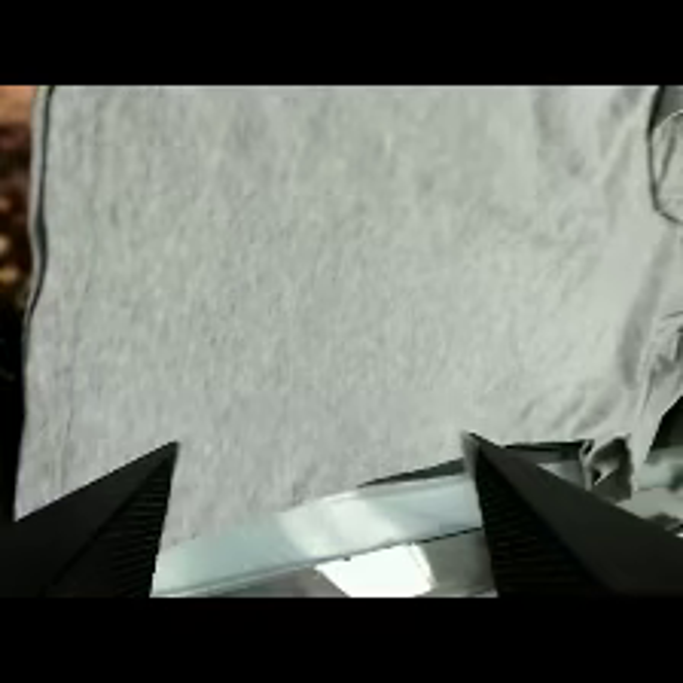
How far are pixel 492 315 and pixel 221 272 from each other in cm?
18.6

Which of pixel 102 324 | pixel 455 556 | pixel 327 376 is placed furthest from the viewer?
pixel 455 556

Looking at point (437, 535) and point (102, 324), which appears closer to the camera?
point (102, 324)

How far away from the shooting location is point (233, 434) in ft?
0.963

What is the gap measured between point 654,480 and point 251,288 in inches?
21.65

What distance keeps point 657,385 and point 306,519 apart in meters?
0.377

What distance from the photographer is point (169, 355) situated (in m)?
0.262

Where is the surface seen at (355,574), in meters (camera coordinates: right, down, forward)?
(0.019, 0.114, 0.375)

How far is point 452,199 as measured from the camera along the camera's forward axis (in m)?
0.347

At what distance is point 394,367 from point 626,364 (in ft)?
0.878

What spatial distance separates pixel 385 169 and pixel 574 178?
0.164m

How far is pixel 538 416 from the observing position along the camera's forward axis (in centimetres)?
47.0

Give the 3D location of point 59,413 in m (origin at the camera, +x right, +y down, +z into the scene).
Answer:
(-0.083, 0.019, 0.236)

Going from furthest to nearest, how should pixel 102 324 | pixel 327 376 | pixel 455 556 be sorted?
pixel 455 556, pixel 327 376, pixel 102 324

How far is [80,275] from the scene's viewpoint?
22.8 centimetres

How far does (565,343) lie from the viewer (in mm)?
468

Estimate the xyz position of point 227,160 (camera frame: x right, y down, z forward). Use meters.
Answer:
(-0.032, -0.067, 0.254)

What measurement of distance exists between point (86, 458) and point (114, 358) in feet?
0.116

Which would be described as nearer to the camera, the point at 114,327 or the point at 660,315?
the point at 114,327

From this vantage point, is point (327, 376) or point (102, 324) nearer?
point (102, 324)

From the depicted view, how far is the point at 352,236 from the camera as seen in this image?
1.011 ft

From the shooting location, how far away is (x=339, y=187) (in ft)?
0.967

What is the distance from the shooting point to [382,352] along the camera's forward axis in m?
0.345
